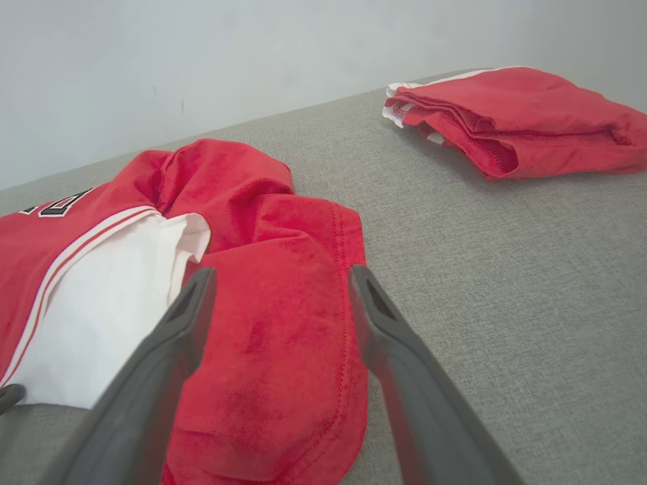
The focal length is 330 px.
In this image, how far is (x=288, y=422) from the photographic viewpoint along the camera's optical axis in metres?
0.130

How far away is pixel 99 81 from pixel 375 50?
1.472 ft

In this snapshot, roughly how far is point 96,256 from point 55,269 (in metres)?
0.027

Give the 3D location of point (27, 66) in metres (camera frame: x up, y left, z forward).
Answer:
(0.277, 0.458, 0.475)

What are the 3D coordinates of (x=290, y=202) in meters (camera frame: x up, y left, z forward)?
(0.025, 0.020, 0.206)

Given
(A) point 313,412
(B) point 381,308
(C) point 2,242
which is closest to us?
(B) point 381,308

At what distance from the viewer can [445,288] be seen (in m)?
0.190

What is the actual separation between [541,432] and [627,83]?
2.665 feet

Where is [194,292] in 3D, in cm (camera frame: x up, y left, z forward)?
(-1.5, 3.8, 9.2)

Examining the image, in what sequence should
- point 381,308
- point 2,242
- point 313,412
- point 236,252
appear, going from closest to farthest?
point 381,308, point 313,412, point 236,252, point 2,242

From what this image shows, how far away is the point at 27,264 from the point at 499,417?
0.285 metres

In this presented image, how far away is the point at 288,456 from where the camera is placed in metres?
0.124

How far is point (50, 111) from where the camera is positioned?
0.517m

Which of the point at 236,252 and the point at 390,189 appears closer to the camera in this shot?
the point at 236,252

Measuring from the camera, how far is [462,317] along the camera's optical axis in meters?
0.176

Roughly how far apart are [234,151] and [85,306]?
146 mm

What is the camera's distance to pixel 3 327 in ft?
0.600

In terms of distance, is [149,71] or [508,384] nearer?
[508,384]

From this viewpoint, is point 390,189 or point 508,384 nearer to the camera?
point 508,384

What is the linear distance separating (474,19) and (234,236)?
0.581 metres

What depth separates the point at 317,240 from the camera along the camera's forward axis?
0.194 meters

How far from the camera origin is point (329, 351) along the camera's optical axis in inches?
5.98

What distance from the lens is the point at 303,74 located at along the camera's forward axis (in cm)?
56.3
